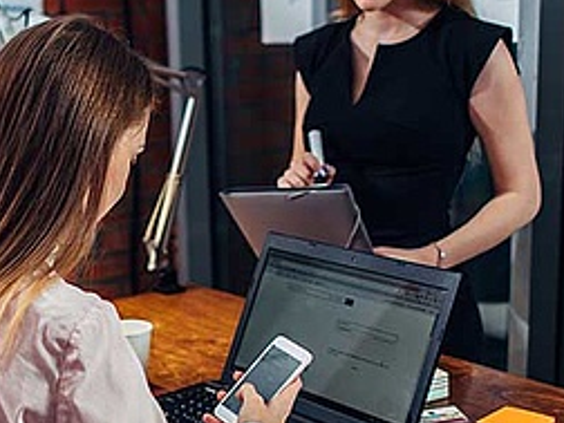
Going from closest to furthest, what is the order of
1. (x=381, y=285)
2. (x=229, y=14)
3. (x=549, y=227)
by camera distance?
(x=381, y=285) → (x=549, y=227) → (x=229, y=14)

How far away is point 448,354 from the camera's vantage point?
1860 mm

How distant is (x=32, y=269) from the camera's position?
103cm

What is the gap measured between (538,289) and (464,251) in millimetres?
518

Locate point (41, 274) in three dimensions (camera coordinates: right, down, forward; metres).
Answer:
(-0.23, 0.06, 1.04)

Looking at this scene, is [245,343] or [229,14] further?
[229,14]

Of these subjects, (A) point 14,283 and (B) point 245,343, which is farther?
(B) point 245,343

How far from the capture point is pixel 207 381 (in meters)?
1.60

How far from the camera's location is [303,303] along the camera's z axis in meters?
1.47

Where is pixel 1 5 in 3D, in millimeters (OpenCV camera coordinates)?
(-709, -520, 2716)

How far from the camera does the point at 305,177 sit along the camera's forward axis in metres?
1.94

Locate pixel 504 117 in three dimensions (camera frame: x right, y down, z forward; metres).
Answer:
(0.38, -0.16, 1.90)

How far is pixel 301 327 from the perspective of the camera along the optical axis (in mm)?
1458

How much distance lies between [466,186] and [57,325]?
168 cm

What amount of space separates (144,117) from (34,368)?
0.92 ft

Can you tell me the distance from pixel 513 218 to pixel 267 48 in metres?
1.25

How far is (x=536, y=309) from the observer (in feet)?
7.74

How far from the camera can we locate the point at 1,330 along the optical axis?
101cm

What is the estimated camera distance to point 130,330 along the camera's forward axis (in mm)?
1623

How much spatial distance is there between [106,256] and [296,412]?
177 centimetres

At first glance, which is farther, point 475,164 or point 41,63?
point 475,164

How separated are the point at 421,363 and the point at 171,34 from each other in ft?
6.51

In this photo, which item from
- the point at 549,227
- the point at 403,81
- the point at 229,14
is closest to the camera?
the point at 403,81
